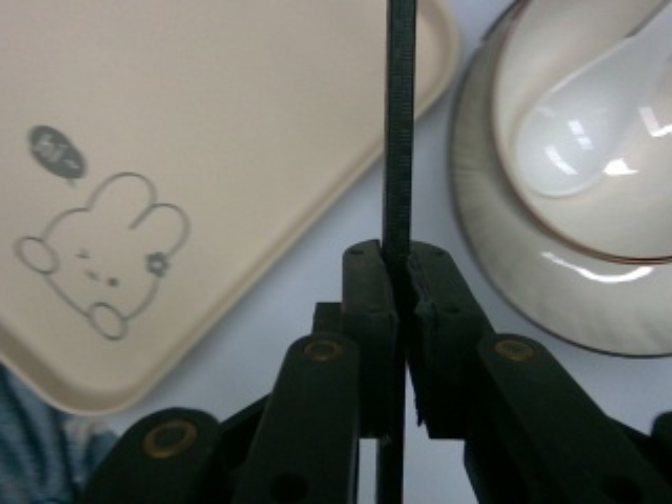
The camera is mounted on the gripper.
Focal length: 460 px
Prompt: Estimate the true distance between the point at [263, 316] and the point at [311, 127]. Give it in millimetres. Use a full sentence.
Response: The estimated distance from the point at [311, 127] to the point at [263, 316] is 97 millimeters.

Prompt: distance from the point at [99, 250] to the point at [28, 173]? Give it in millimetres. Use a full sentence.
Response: Going straight from the point at [99, 250] to the point at [28, 173] covers 51 millimeters.

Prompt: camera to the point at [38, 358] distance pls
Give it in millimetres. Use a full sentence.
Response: Seen from the camera, the point at [38, 358] lies at a depth of 231 millimeters.

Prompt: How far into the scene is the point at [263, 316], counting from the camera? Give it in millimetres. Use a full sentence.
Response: Relative to the camera, the point at [263, 316] sits at a depth of 231 millimeters.

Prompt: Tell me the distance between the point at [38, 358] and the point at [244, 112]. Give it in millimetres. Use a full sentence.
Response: Measured point to point, the point at [38, 358] and the point at [244, 112] are 159 millimeters apart.

